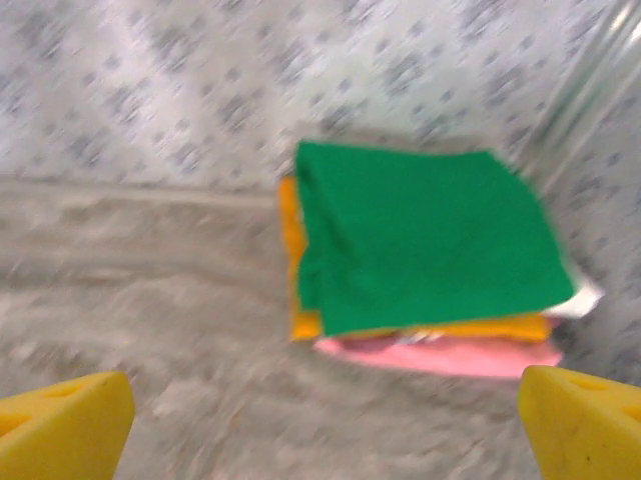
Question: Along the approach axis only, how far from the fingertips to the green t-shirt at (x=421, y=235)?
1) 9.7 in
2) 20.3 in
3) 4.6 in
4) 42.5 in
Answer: 1)

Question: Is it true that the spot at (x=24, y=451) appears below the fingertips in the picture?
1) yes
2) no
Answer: 1)

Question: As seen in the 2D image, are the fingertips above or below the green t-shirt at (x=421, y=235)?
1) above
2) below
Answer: 2)

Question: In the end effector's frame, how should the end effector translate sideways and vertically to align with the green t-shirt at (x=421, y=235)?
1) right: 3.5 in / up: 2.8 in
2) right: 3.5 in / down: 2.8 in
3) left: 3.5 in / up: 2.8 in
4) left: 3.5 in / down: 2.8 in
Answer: 2)

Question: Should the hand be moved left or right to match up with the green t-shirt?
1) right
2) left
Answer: 1)

